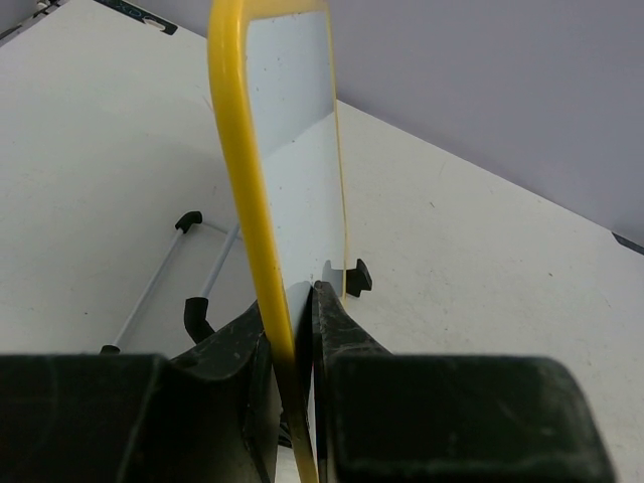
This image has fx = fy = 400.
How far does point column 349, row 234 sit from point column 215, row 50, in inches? I get 14.3 inches.
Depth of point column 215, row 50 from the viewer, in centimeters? Looks like 6.5 centimeters.
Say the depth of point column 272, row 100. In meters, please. Point column 272, row 100 sits about 0.088 meters away.
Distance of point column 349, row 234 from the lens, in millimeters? 423 millimeters, roughly.
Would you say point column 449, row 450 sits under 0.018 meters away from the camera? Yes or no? No
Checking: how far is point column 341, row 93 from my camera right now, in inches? Estimated at 24.3 inches.
